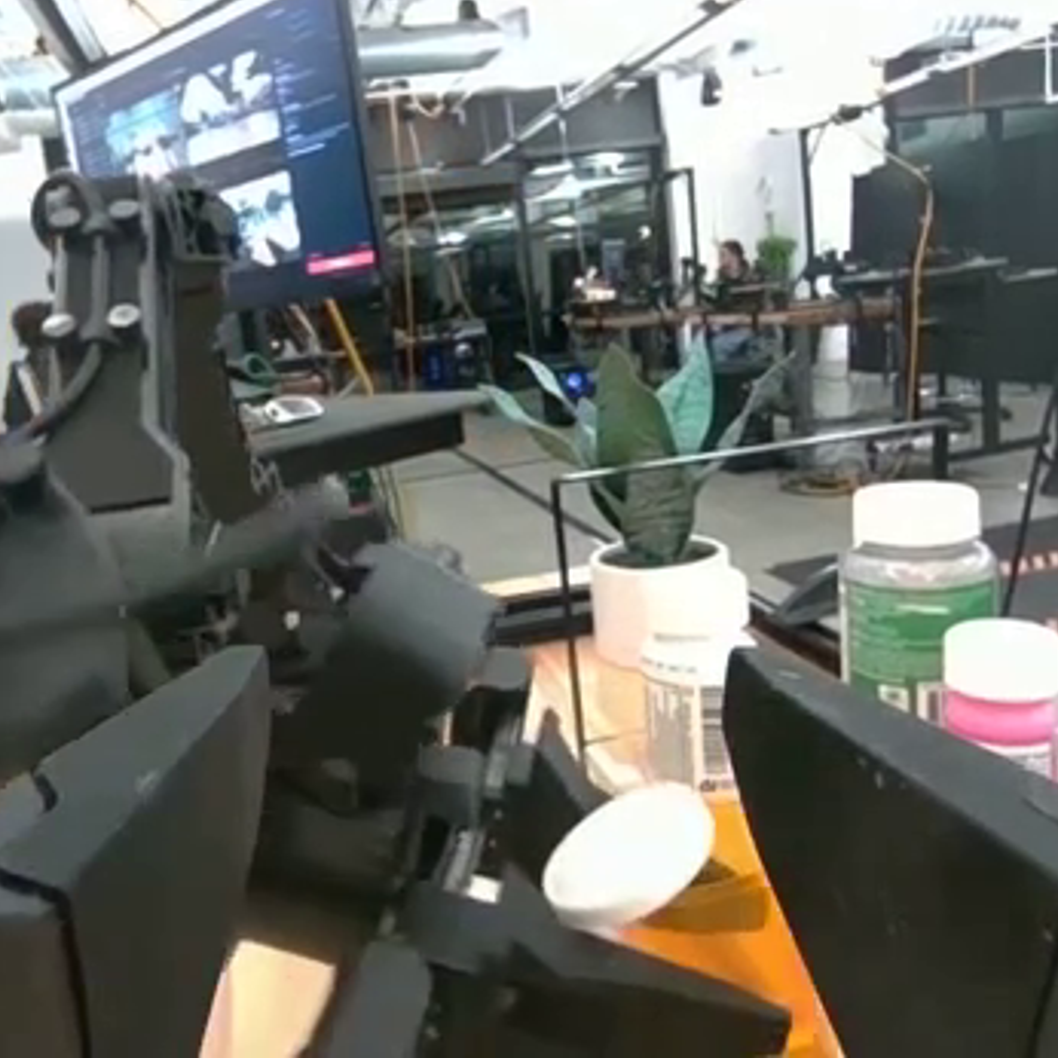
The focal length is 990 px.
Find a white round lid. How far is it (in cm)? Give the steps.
Position in the image: (628, 857)
Endpoints: (553, 909), (706, 807)
Span in the image = sqrt((706 - 553)^2 + (909 - 807)^2) = 184 px
True span ≈ 4.4 cm
Distance from the camera = focal length * true span / span in the image = 990 * 4.4 / 184 = 23.7 cm
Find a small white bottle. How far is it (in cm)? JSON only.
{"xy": [698, 640], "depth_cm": 40.6}
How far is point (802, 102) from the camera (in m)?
4.72
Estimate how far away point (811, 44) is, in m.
4.67
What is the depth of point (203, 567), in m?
0.27
